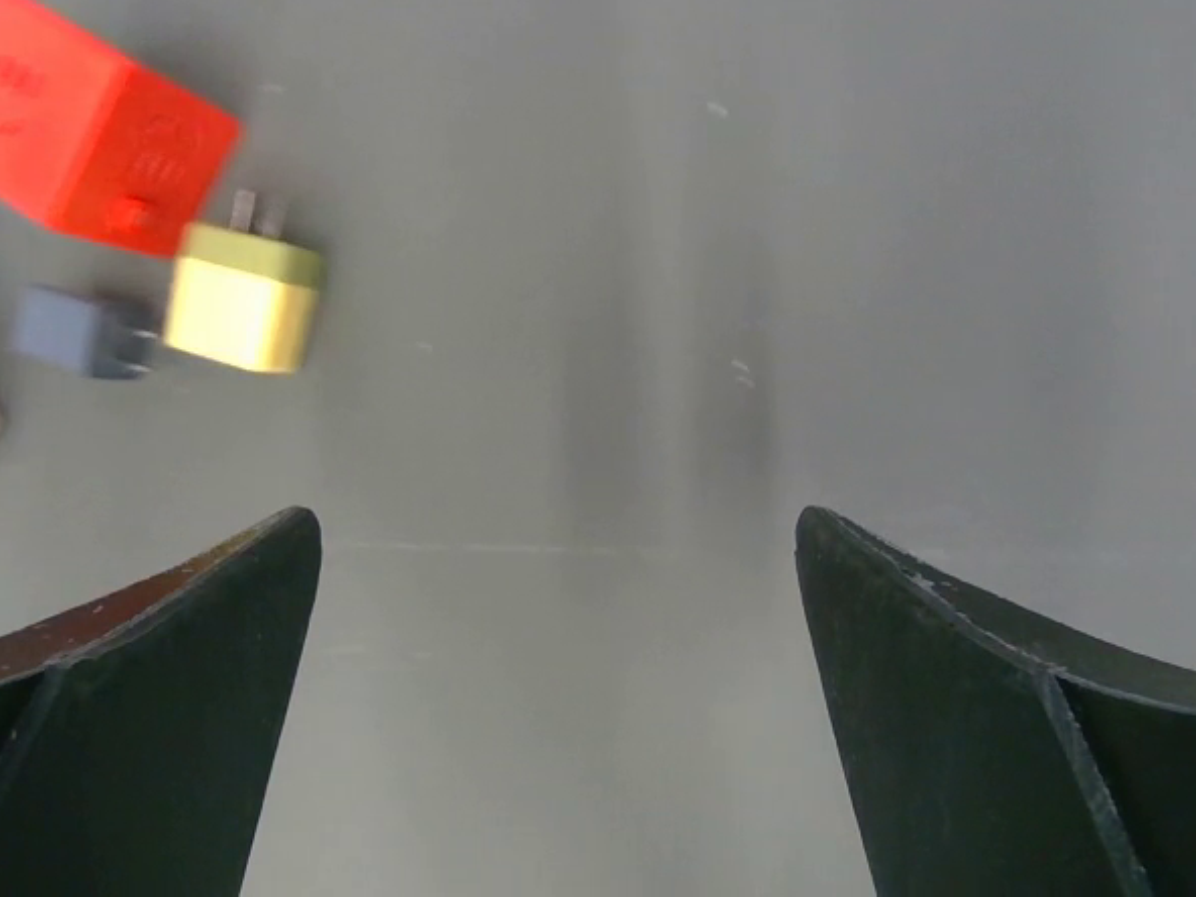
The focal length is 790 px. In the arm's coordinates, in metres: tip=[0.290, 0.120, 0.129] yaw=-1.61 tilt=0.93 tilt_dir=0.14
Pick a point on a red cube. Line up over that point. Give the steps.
Red cube: at (83, 120)
Going straight down, the gripper lands at: (645, 493)
Offset right in the image: about -0.169 m
Offset up in the image: about 0.116 m
Image right, in the arm's axes = (cos(yaw), sin(yaw)) = (cos(-1.61), sin(-1.61)) = (-0.039, -0.999)
Image up, in the arm's axes = (-sin(yaw), cos(yaw)) = (0.999, -0.039)
Move = offset right * image right + offset up * image up = -0.169 * (-0.039, -0.999) + 0.116 * (0.999, -0.039) = (0.122, 0.164) m
New position = tip + move = (0.290, 0.120) + (0.122, 0.164) = (0.412, 0.284) m
Length of the move = sqrt(0.122^2 + 0.164^2) = 0.204 m
Lined up before moving (within 0.02 m)? 0.204 >= 0.02, so no
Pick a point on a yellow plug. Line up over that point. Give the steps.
Yellow plug: at (241, 297)
Going straight down, the gripper lands at: (645, 493)
Offset right in the image: about -0.137 m
Offset up in the image: about 0.066 m
Image right, in the arm's axes = (cos(yaw), sin(yaw)) = (cos(-1.61), sin(-1.61)) = (-0.039, -0.999)
Image up, in the arm's axes = (-sin(yaw), cos(yaw)) = (0.999, -0.039)
Move = offset right * image right + offset up * image up = -0.137 * (-0.039, -0.999) + 0.066 * (0.999, -0.039) = (0.071, 0.134) m
New position = tip + move = (0.290, 0.120) + (0.071, 0.134) = (0.361, 0.254) m
Length of the move = sqrt(0.071^2 + 0.134^2) = 0.152 m
Lined up before moving (within 0.02 m)? 0.152 >= 0.02, so no
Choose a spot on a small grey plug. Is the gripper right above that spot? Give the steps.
Small grey plug: at (89, 332)
Going straight down, the gripper lands at: (645, 493)
Offset right in the image: about -0.199 m
Offset up in the image: about 0.056 m
Image right, in the arm's axes = (cos(yaw), sin(yaw)) = (cos(-1.61), sin(-1.61)) = (-0.039, -0.999)
Image up, in the arm's axes = (-sin(yaw), cos(yaw)) = (0.999, -0.039)
Move = offset right * image right + offset up * image up = -0.199 * (-0.039, -0.999) + 0.056 * (0.999, -0.039) = (0.064, 0.197) m
New position = tip + move = (0.290, 0.120) + (0.064, 0.197) = (0.354, 0.317) m
Length of the move = sqrt(0.064^2 + 0.197^2) = 0.207 m
Lined up (within 0.02 m)? 0.207 >= 0.02, so no
